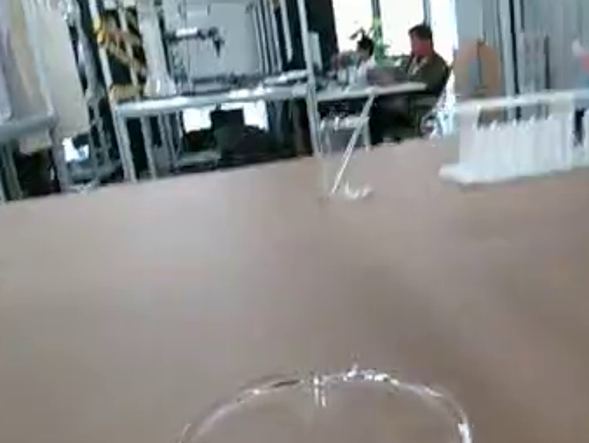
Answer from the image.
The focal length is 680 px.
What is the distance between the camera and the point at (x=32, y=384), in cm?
44.3
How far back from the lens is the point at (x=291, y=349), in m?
0.436
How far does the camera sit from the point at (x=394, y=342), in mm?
421
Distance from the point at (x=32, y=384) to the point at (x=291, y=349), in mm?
165
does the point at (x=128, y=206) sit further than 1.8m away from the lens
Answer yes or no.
no
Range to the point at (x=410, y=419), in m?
0.148
